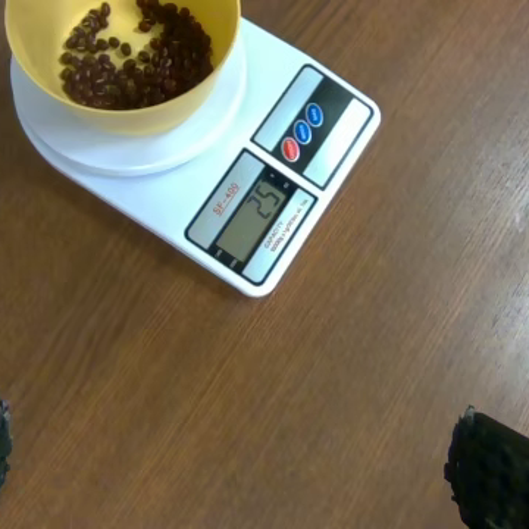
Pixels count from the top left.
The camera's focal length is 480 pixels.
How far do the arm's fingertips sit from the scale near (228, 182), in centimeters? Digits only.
21.1

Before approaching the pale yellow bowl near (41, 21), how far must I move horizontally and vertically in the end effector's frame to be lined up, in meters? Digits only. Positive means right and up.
[-0.106, 0.078]

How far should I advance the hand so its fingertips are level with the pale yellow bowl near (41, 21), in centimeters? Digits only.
21.9

